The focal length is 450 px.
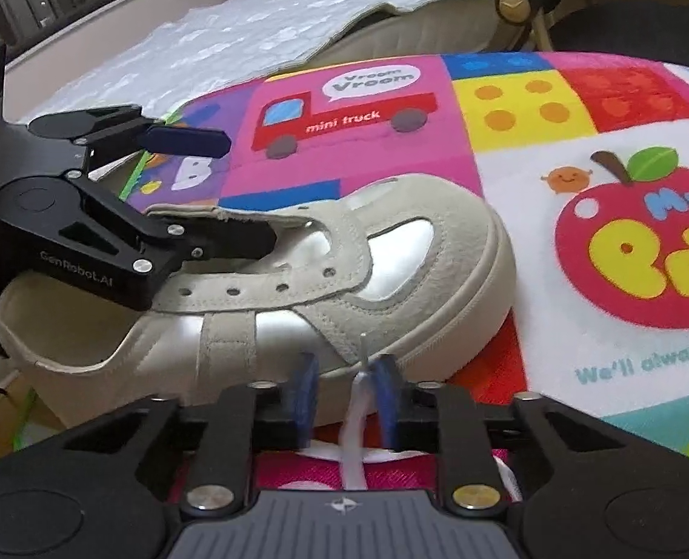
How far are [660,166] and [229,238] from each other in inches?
10.58

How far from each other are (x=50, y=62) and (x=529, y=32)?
256.3cm

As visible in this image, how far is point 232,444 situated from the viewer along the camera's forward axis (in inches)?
2.77

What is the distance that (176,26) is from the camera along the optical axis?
1.528 metres

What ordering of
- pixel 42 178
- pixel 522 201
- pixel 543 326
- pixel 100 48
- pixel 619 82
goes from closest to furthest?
pixel 42 178, pixel 543 326, pixel 522 201, pixel 619 82, pixel 100 48

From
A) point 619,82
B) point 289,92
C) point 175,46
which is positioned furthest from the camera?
point 175,46

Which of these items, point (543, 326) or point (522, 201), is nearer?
point (543, 326)

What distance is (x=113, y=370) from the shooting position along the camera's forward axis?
15.2 centimetres

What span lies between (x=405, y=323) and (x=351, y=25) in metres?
0.720

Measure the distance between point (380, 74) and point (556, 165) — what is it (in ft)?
0.659

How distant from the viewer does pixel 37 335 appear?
0.530 ft

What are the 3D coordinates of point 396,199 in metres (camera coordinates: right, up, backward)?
(0.023, 0.036, -0.199)

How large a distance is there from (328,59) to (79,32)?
7.430ft

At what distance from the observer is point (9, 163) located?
166 millimetres

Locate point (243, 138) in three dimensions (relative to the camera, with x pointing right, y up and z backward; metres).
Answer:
(-0.089, 0.123, -0.377)

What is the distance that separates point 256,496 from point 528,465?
0.150ft

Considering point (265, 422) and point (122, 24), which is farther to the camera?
point (122, 24)

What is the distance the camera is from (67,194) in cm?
16.7

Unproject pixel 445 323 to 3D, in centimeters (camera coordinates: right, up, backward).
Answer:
(4.0, -1.8, -17.5)

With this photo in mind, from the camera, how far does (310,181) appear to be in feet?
1.067

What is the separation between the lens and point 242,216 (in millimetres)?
196

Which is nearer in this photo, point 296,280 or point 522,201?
point 296,280

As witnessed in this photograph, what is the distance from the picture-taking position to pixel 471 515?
51 millimetres
